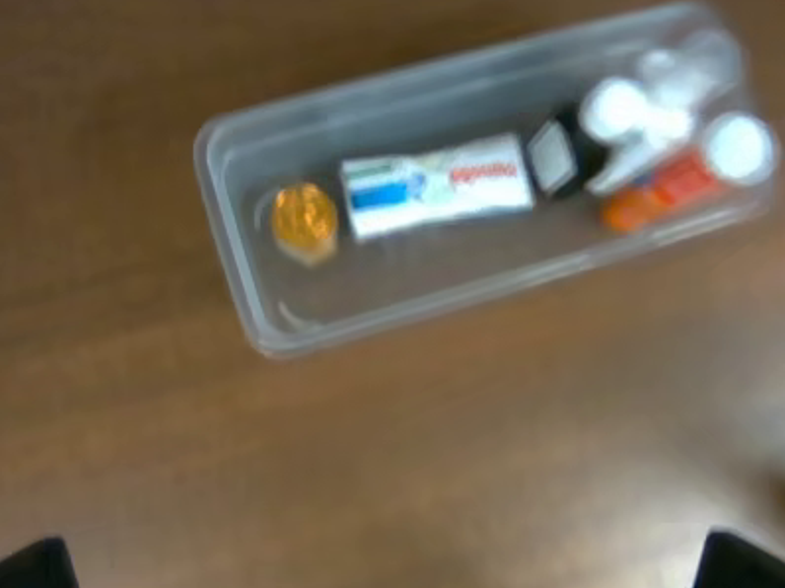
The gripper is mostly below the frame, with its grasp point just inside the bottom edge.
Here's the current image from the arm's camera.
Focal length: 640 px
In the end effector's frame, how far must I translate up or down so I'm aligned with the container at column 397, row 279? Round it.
The gripper should go 9 cm down.
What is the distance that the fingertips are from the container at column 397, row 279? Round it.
About 36 cm from the container at column 397, row 279.
